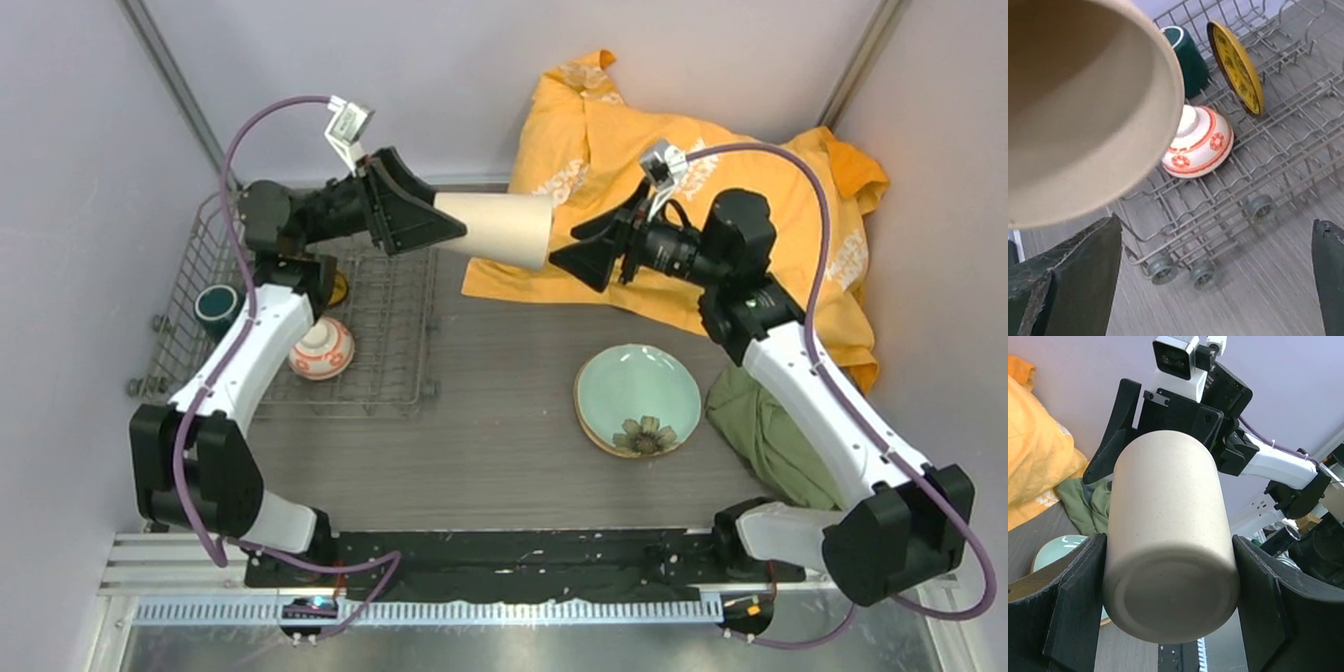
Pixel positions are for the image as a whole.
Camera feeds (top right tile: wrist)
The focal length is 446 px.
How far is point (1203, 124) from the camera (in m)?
0.597
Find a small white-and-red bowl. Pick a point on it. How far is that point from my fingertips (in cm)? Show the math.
Where the fingertips would meet: at (1213, 230), depth ≈ 14.9 cm
Small white-and-red bowl: at (1198, 145), depth ≈ 59.0 cm
Ahead = object depth - fingertip depth = 59.0 - 14.9 = 44.1 cm
Right of the fingertips ≈ -2.9 cm
Down from the fingertips ≈ -5.9 cm
Straight-line distance = sqrt(ahead^2 + right^2 + down^2) = sqrt(44.1^2 + (-2.9)^2 + (-5.9)^2) = 44.6 cm
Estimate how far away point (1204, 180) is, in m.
0.622
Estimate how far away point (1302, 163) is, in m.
0.585
